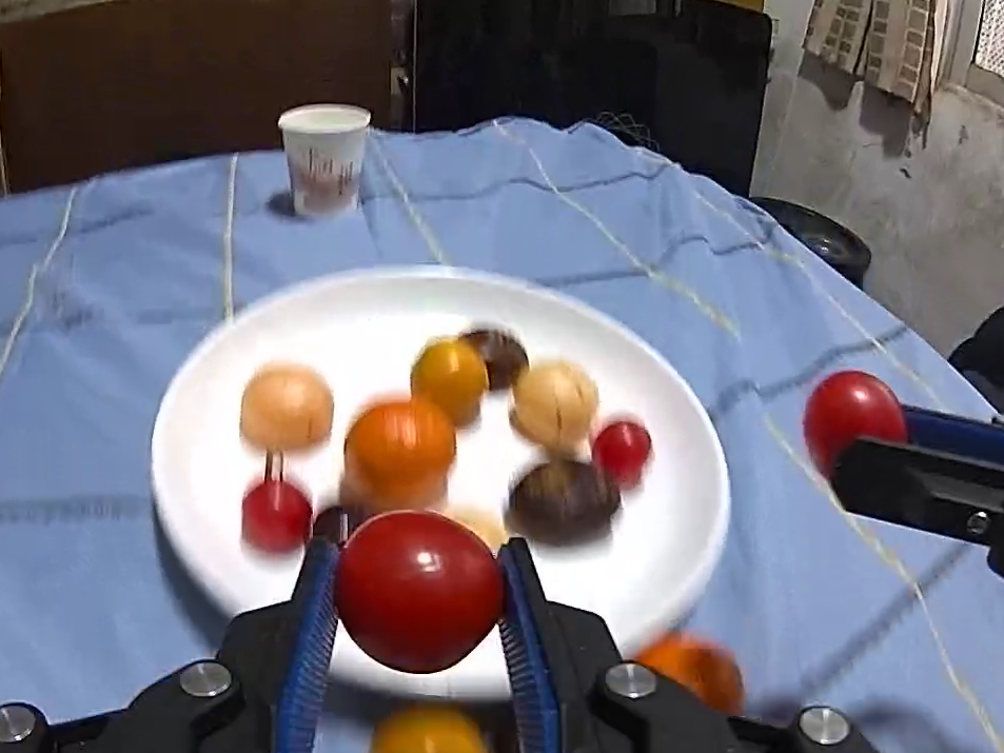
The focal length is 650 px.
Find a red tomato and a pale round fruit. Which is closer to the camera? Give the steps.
Red tomato: at (421, 591), depth ≈ 10.3 cm
Pale round fruit: at (287, 401), depth ≈ 29.1 cm
Comparison: 10.3 < 29.1
Closer: red tomato
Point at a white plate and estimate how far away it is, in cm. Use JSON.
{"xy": [362, 325], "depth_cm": 36.6}
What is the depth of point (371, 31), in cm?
119.5
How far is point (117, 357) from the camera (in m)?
0.364
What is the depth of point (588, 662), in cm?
8.4
